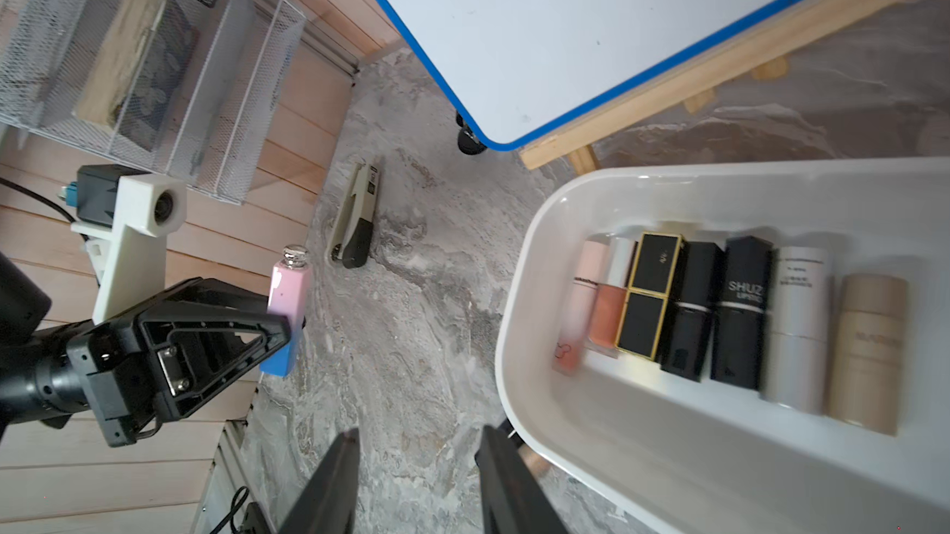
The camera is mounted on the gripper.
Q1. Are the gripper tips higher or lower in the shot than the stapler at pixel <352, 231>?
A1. lower

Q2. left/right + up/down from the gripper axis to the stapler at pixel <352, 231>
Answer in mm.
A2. left 109 millimeters and down 126 millimeters

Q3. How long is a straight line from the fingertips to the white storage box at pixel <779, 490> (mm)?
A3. roughly 203 millimeters

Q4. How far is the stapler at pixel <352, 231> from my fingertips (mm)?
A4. roughly 437 millimeters

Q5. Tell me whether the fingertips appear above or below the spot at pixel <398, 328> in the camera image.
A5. below

